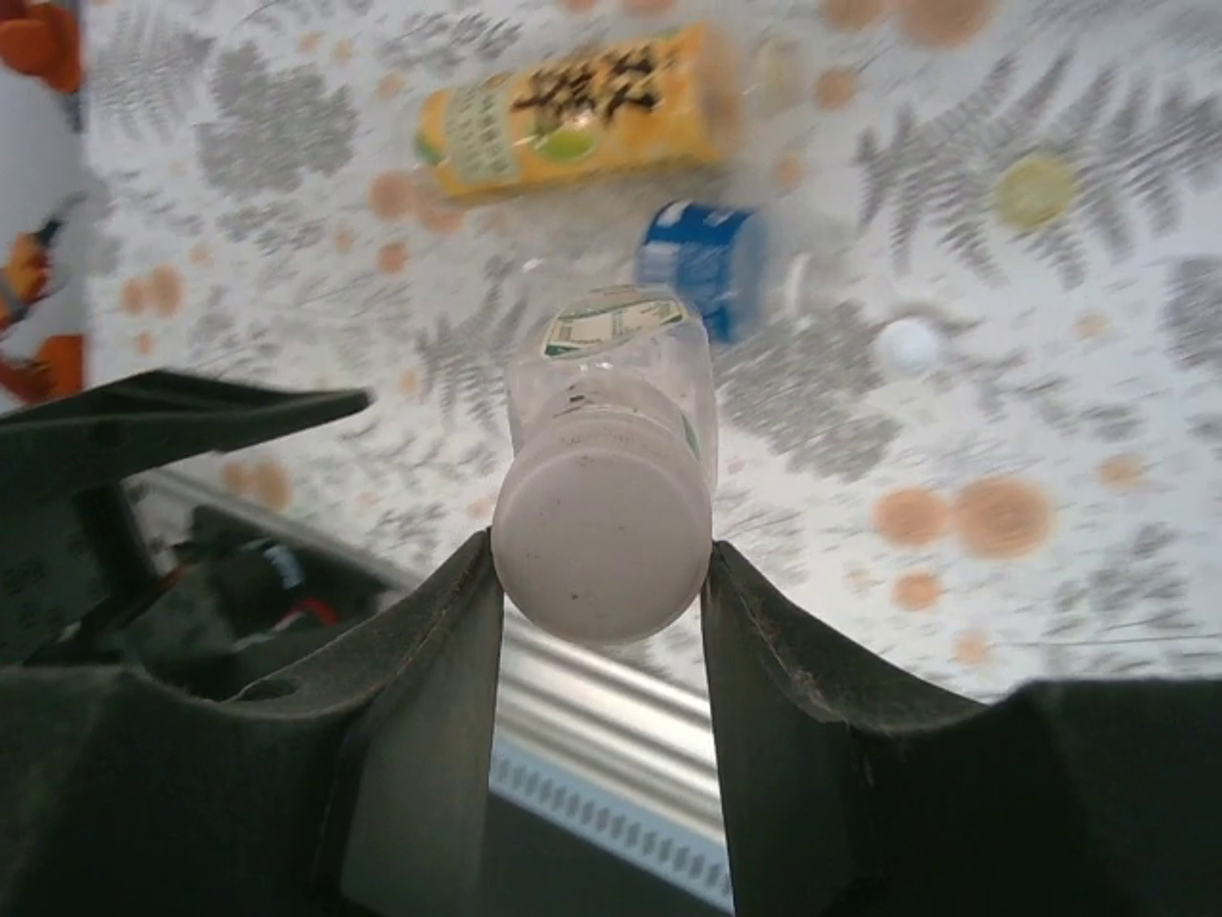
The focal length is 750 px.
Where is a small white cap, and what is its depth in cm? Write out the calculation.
Position in the image: (907, 344)
Edge pixels: (895, 322), (922, 375)
Size in pixels = √((922 − 895)² + (375 − 322)²) = 59 px
Real size ≈ 2.9 cm
Distance from the camera = focal length × real size ÷ size in pixels = 750 × 2.9 ÷ 59 = 36.9 cm
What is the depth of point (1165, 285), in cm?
31.6
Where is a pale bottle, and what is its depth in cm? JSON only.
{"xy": [611, 375], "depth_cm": 17.8}
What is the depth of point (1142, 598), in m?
0.338
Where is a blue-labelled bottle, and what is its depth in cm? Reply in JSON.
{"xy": [697, 258], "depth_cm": 34.0}
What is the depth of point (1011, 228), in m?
0.337
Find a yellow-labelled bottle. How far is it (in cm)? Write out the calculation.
Position in the image: (573, 106)
Edge pixels: (559, 60), (580, 178)
Size in pixels = √((580 − 559)² + (178 − 60)²) = 120 px
Real size ≈ 5.5 cm
Distance from the camera = focal length × real size ÷ size in pixels = 750 × 5.5 ÷ 120 = 34.4 cm
